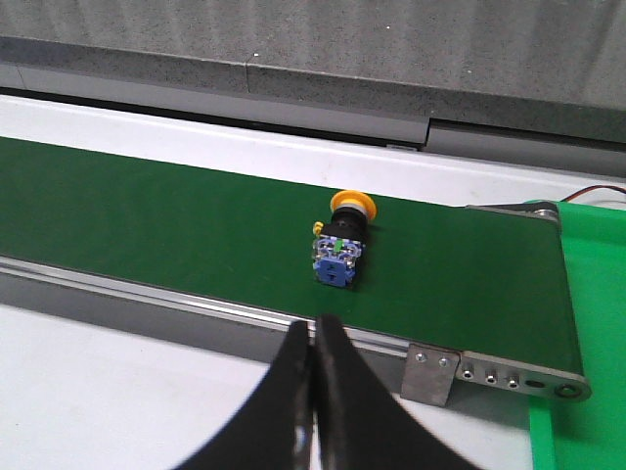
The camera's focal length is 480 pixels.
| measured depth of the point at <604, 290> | 0.443 meters |
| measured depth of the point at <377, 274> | 0.366 meters |
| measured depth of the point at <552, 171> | 0.576 meters |
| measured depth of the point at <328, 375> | 0.086 meters |
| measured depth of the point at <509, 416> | 0.358 meters |
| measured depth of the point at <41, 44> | 0.619 meters |
